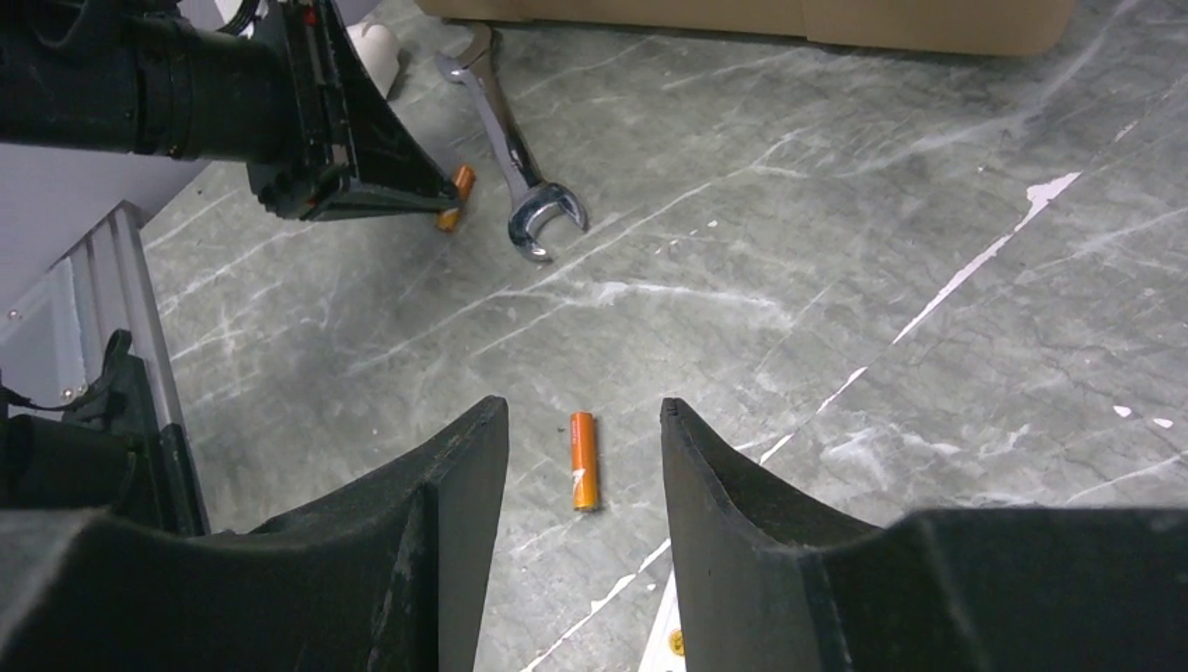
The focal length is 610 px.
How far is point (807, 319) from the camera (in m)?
0.260
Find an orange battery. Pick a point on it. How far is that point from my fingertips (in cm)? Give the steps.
Where the fingertips would meet: pixel (581, 409), depth ≈ 14.9 cm
Orange battery: pixel (583, 440), depth ≈ 26.9 cm
Ahead = object depth - fingertip depth = 26.9 - 14.9 = 12.0 cm
Right of the fingertips ≈ -0.4 cm
Down from the fingertips ≈ 2.9 cm
Total distance = sqrt(ahead^2 + right^2 + down^2) = sqrt(12.0^2 + (-0.4)^2 + 2.9^2) = 12.4 cm
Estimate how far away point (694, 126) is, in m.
0.327
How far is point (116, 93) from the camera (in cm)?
23.6
